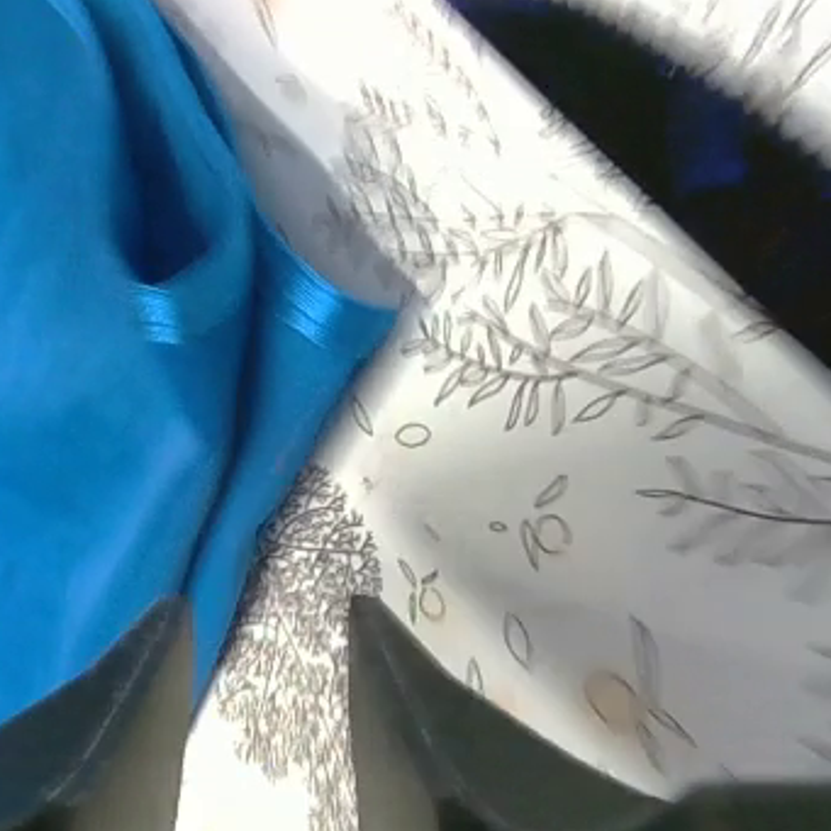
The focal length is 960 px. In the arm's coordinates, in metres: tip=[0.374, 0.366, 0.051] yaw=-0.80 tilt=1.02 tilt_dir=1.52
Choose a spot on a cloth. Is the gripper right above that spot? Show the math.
Cloth: at (62, 288)
Spot straight below the gripper: (406, 579)
Gap right in the picture ≈ -0.106 m
Gap up in the picture ≈ 0.051 m
Picture right, in the arm's axes = (cos(yaw), sin(yaw)) = (cos(-0.80), sin(-0.80)) = (0.697, -0.717)
Picture up, in the arm's axes = (-sin(yaw), cos(yaw)) = (0.717, 0.697)
Move = gap right × picture right + gap up × picture up = -0.106 × (0.697, -0.717) + 0.051 × (0.717, 0.697) = (-0.037, 0.112) m
New position = tip + move = (0.374, 0.366) + (-0.037, 0.112) = (0.337, 0.478) m
Length of the move = √((-0.037)² + 0.112²) = 0.118 m
Lined up (within 0.02 m)? 0.118 ≥ 0.02, so no
